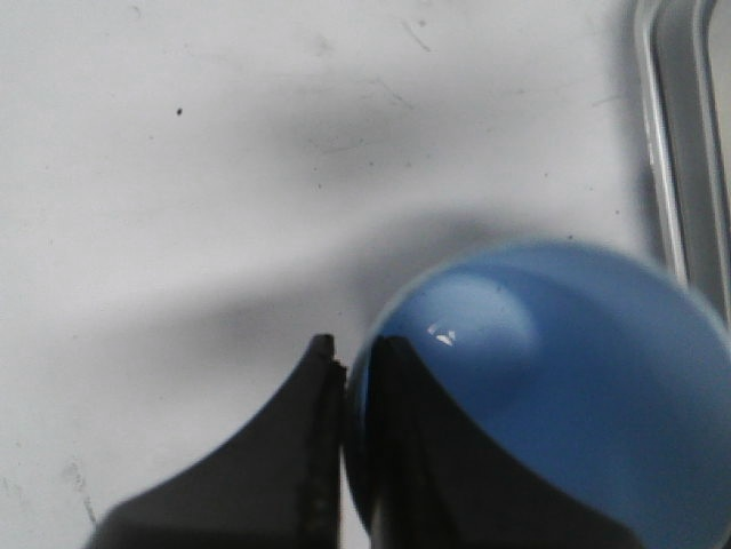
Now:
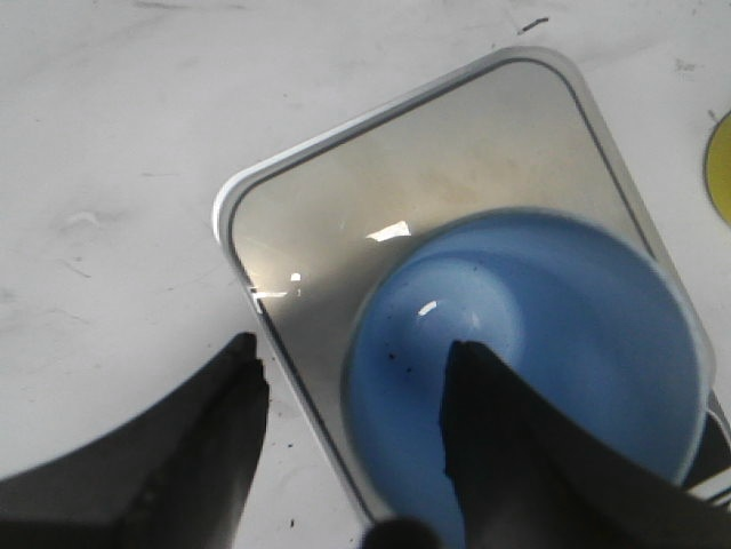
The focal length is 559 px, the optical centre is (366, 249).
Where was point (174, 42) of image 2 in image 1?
out of view
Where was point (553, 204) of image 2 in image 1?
out of view
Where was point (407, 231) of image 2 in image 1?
out of view
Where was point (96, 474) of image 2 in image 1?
on the gripper
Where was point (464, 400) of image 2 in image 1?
on the gripper
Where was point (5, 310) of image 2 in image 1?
[324, 64]
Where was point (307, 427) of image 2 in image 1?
hidden
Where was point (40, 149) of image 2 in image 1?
out of view
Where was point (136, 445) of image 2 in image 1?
on the gripper
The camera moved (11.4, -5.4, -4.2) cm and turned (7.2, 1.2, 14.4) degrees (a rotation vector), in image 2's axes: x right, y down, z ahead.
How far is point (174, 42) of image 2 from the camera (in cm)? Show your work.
Same point in image 1: out of view, so can't triangulate
Depth by eye ≈ 22.8 cm
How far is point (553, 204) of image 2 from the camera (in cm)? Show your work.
Same point in image 1: out of view, so can't triangulate
Depth by eye ≈ 19.7 cm
